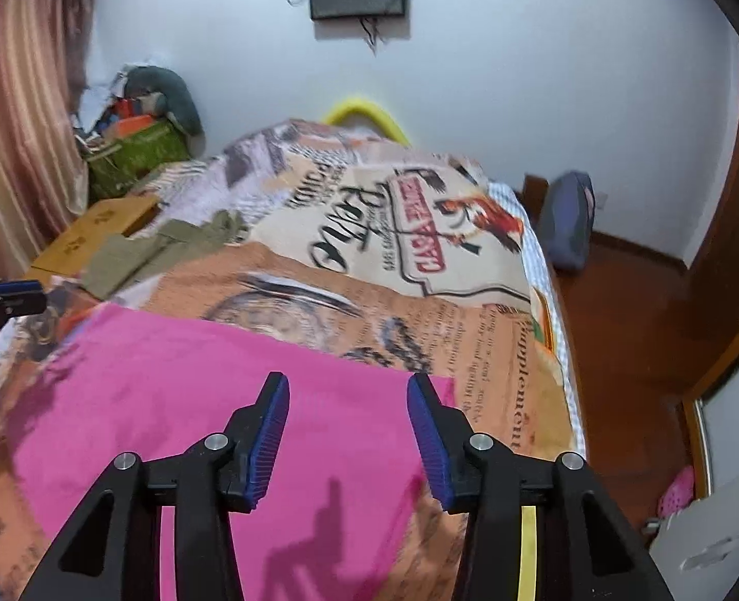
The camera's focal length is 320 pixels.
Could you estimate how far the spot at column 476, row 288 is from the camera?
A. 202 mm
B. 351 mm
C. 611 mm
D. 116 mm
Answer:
B
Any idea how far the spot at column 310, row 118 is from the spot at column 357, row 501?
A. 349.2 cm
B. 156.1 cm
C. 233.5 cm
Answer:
B
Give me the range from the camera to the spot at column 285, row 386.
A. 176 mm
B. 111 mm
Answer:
B
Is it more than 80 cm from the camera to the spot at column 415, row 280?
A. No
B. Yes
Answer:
A
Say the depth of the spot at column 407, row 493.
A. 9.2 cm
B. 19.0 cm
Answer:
B
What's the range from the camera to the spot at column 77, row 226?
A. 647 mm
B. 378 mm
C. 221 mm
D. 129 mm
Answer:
A
